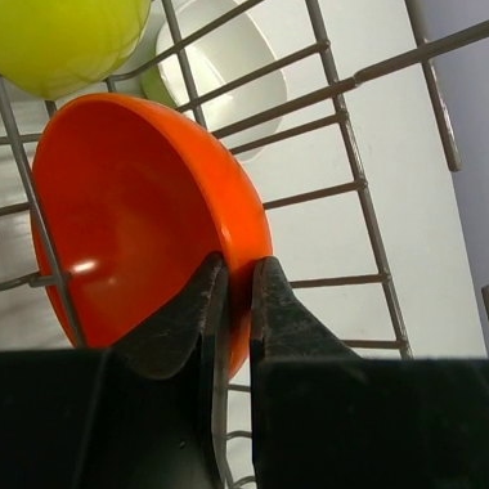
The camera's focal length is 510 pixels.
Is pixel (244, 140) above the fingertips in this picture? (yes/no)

Yes.

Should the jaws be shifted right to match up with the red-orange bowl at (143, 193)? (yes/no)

No.

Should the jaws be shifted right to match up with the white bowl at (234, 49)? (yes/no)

No.

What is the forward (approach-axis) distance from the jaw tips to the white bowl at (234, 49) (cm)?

About 23.4 cm.

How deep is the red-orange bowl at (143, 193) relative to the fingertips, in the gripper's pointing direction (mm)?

About 53 mm.

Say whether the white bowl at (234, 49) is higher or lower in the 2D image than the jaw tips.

Higher.

